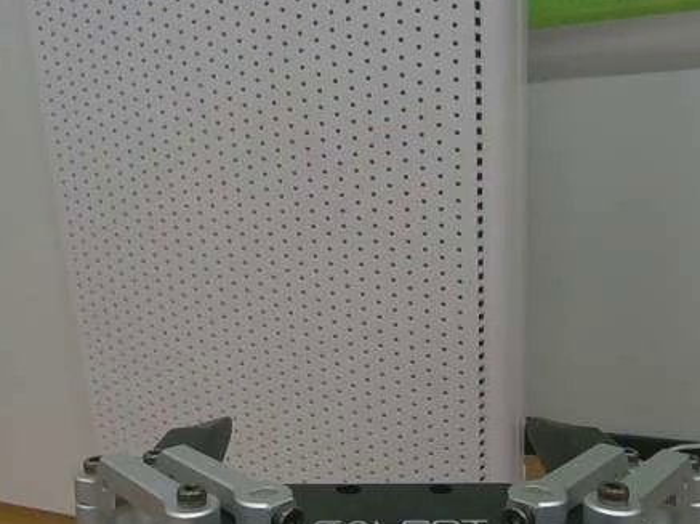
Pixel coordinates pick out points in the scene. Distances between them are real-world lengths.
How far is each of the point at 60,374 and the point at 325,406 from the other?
0.421 metres

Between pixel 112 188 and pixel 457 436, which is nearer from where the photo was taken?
pixel 457 436

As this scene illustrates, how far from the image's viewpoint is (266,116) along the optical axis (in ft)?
2.129

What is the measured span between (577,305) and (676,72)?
1.325ft

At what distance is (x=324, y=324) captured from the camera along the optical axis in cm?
67.8

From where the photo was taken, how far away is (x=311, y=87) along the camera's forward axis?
62.6 cm

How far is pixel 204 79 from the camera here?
66.3 centimetres

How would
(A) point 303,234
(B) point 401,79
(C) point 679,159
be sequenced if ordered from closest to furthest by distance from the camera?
(B) point 401,79 → (A) point 303,234 → (C) point 679,159

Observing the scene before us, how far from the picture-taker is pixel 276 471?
2.419 ft

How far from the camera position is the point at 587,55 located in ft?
3.325

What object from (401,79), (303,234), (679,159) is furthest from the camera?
(679,159)

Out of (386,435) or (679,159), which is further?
(679,159)

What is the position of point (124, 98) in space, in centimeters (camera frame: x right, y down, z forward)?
(-25.1, -18.1, 70.0)

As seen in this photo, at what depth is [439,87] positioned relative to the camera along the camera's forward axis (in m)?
0.587

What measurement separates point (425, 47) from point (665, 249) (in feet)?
2.172

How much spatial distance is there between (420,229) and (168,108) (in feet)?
0.998

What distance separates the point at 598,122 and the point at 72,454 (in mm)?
964

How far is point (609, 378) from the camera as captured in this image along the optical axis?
1108 millimetres

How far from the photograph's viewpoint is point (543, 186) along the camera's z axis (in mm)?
1079

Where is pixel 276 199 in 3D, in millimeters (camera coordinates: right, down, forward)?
(-78, -65, 665)

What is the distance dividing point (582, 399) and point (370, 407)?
2.003 ft

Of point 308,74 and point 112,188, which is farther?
point 112,188

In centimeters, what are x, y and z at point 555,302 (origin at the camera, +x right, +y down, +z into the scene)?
(36.4, 7.2, 111.4)
